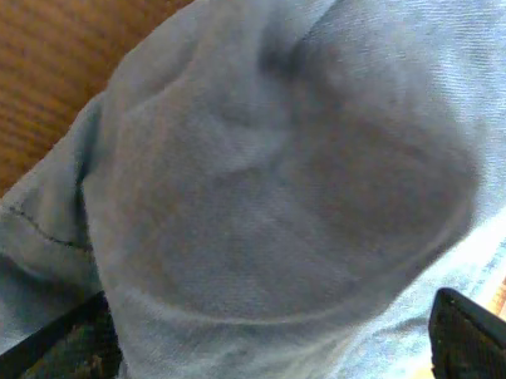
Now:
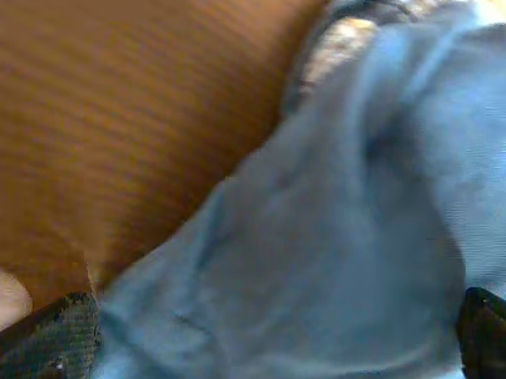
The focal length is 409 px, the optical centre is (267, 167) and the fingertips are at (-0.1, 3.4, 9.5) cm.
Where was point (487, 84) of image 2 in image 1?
out of view
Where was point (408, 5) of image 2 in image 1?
out of view
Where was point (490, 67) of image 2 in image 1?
out of view
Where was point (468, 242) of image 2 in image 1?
[401, 170]
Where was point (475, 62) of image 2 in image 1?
out of view
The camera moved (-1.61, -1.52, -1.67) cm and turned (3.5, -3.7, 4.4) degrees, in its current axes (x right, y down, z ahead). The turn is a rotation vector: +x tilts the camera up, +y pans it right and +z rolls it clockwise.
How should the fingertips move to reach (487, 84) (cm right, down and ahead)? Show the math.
Match in image 1: out of view, so can't triangulate
Depth ≈ 9.8 cm
Right of the camera = (x - centre x) × depth / focal length = (487 - 267) × 9.8 / 409 = 5.3 cm
Down from the camera = (y - centre y) × depth / focal length = (84 - 167) × 9.8 / 409 = -2.0 cm
Offset = (right, down, depth) - fingertips = (5.3, -2.0, 9.8) - (-0.1, 3.4, 9.5) = (5.4, -5.4, 0.3) cm
Would closing now pinch that exact spot? no
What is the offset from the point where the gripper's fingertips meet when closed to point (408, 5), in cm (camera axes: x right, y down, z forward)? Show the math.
Match in image 1: out of view, so can't triangulate
Depth ≈ 12.1 cm
Right of the camera = (x - centre x) × depth / focal length = (408 - 267) × 12.1 / 409 = 4.2 cm
Down from the camera = (y - centre y) × depth / focal length = (5 - 167) × 12.1 / 409 = -4.8 cm
Offset = (right, down, depth) - fingertips = (4.2, -4.8, 12.1) - (-0.1, 3.4, 9.5) = (4.3, -8.2, 2.6) cm
Would closing now pinch that exact spot? no
